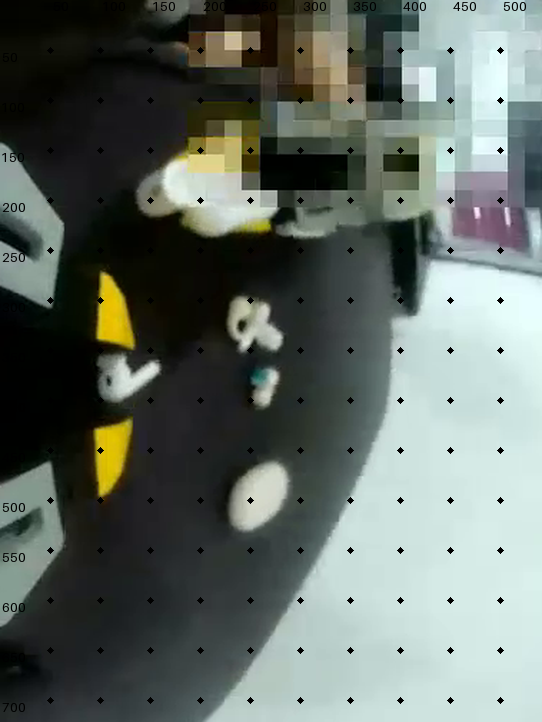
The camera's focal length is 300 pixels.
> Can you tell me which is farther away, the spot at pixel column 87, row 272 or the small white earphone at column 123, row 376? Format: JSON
{"result": "small white earphone at column 123, row 376"}
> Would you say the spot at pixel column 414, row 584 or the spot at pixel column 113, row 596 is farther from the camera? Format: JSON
{"result": "spot at pixel column 414, row 584"}
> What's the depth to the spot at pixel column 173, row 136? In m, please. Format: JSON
{"result_m": 0.128}
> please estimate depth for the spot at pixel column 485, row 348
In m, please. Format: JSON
{"result_m": 0.924}
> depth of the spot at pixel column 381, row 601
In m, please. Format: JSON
{"result_m": 0.377}
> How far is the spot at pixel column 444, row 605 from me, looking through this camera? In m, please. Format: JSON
{"result_m": 0.328}
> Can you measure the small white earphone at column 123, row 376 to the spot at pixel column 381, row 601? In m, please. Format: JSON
{"result_m": 0.543}
